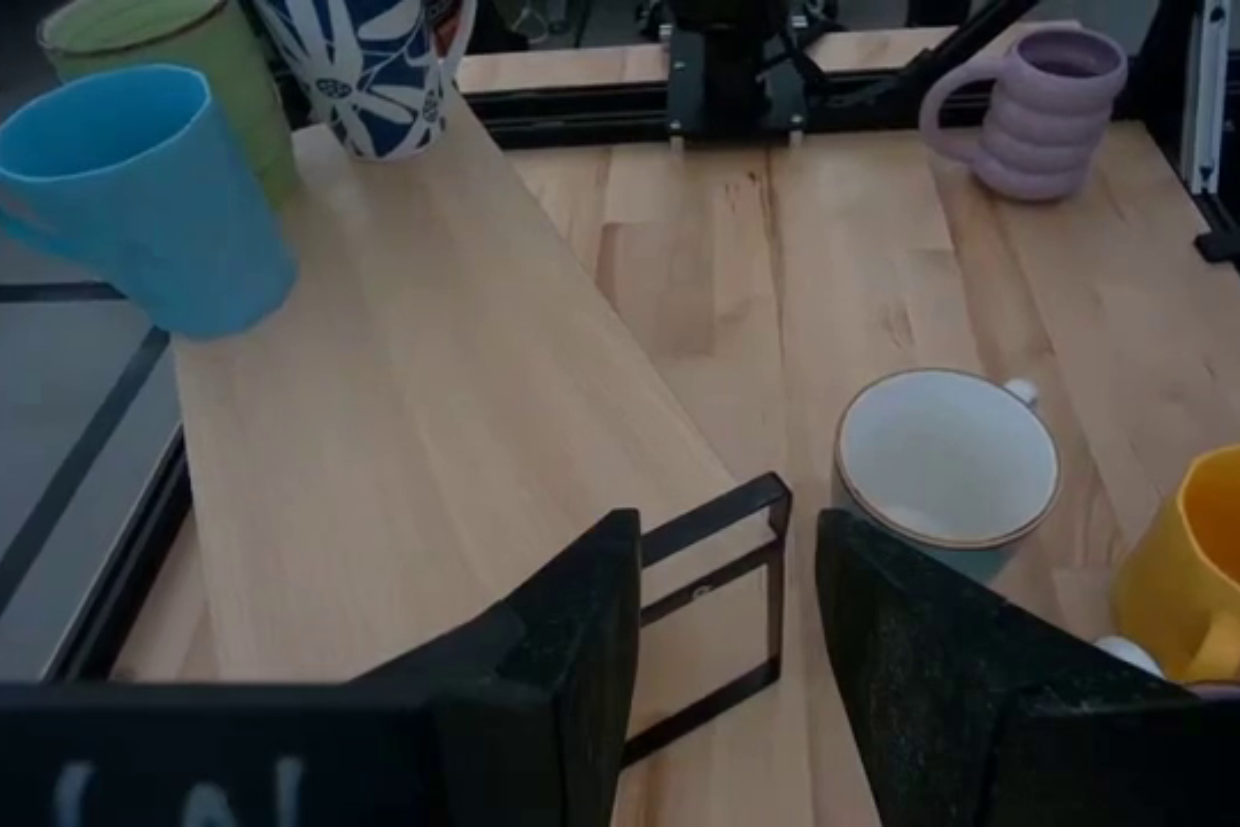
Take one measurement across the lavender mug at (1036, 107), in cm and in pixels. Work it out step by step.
True size ~ 11.8 cm
Edges: (952, 73), (1100, 134)
Size in pixels = sqrt((1100 - 952)**2 + (134 - 73)**2) = 160 px
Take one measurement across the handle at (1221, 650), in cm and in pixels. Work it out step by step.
True size ~ 2.8 cm
Edges: (1207, 679), (1238, 618)
Size in pixels = sqrt((1238 - 1207)**2 + (679 - 618)**2) = 68 px
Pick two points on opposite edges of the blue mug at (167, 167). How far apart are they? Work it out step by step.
True size ~ 9.0 cm
Edges: (102, 274), (211, 96)
Size in pixels = sqrt((211 - 102)**2 + (274 - 96)**2) = 209 px
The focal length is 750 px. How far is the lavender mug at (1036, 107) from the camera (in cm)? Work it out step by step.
Distance = focal length * true size / size in pixels = 750 * 11.8 / 160 = 55.3 cm
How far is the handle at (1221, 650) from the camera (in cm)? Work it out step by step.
Distance = focal length * true size / size in pixels = 750 * 2.8 / 68 = 30.9 cm
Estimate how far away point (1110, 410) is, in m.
0.468
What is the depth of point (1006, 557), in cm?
30.9
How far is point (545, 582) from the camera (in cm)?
8.0
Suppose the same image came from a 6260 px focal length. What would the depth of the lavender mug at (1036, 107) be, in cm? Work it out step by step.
Distance = focal length * true size / size in pixels = 6260 * 11.8 / 160 = 461.7 cm
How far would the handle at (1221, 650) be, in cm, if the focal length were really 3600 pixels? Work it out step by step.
Distance = focal length * true size / size in pixels = 3600 * 2.8 / 68 = 148.2 cm
